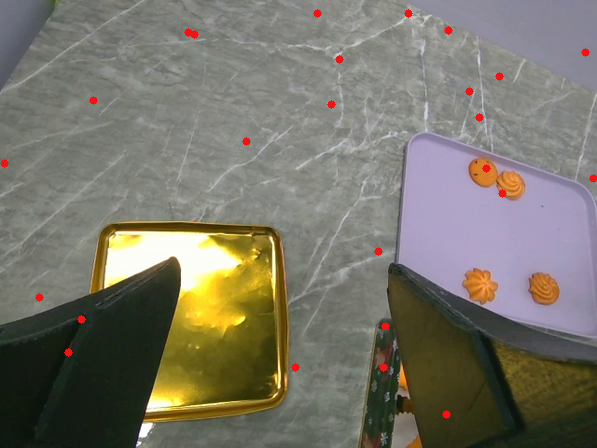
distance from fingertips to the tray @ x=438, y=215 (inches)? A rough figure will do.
14 in
